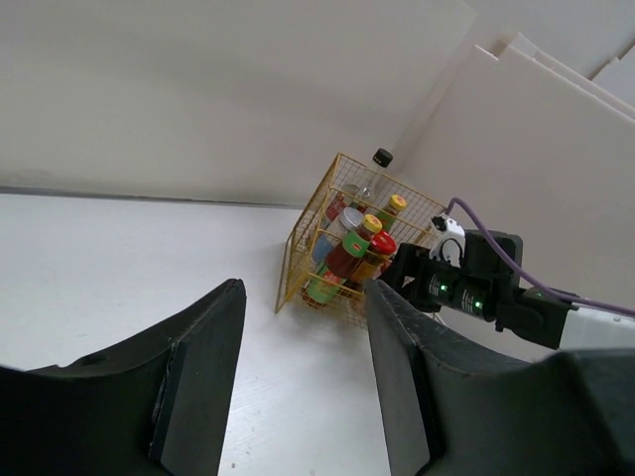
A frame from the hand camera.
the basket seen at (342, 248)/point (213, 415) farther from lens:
basket seen at (342, 248)
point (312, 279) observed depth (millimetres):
657
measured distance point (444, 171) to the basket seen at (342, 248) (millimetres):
471
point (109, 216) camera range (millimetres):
625
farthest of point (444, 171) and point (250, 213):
point (444, 171)
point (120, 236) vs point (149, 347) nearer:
point (149, 347)
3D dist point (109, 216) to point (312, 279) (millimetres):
345
